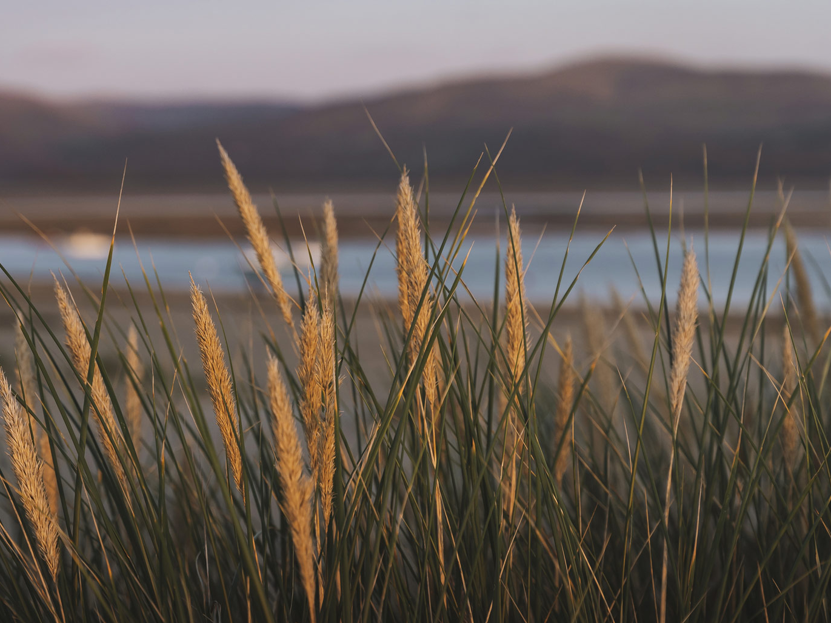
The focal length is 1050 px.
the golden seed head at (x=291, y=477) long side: 148 millimetres
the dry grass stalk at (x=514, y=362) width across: 14 millimetres
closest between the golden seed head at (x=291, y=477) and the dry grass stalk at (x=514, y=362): the golden seed head
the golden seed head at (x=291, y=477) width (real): 16 millimetres
